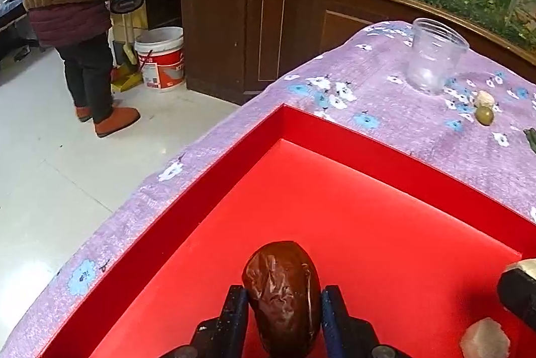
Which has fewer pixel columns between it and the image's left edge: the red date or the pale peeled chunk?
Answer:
the red date
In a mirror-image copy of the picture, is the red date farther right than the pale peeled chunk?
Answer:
yes
